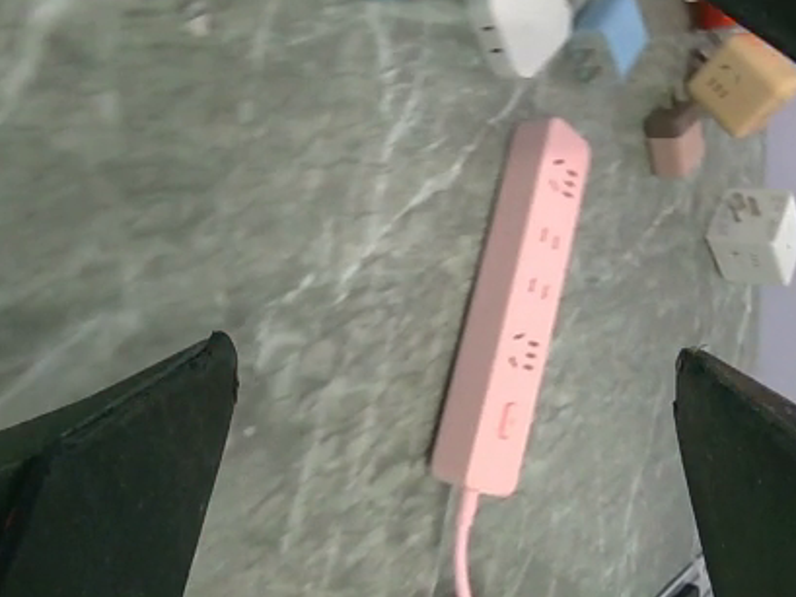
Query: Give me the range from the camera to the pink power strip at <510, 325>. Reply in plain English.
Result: Measured from the camera, the pink power strip at <510, 325> is 390 millimetres away.
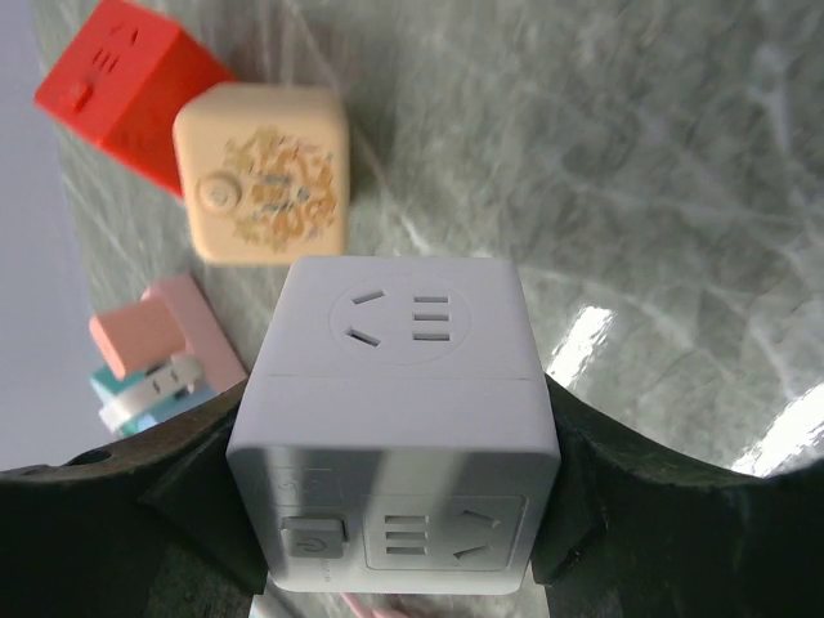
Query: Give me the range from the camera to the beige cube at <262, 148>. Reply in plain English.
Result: Measured from the camera, the beige cube at <262, 148> is 167 millimetres away.
